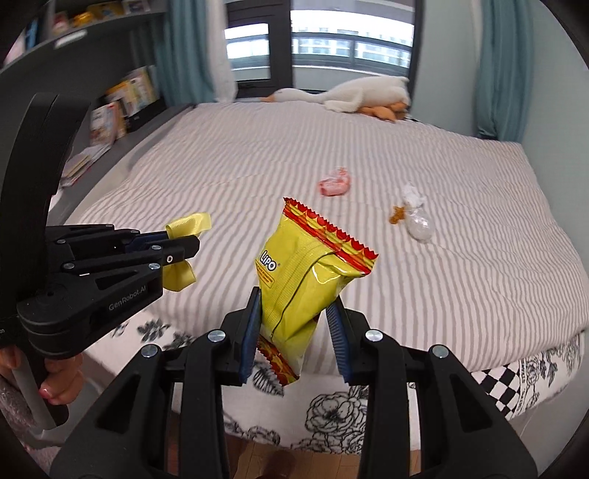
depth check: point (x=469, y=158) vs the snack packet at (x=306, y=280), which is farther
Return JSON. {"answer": "point (x=469, y=158)"}
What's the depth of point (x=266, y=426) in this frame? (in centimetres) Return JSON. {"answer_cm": 27}
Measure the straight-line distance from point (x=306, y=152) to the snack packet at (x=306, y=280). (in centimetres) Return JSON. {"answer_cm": 71}
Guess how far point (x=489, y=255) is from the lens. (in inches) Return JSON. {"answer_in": 17}
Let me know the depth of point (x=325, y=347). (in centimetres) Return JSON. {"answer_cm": 32}
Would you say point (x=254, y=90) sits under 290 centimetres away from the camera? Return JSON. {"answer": true}
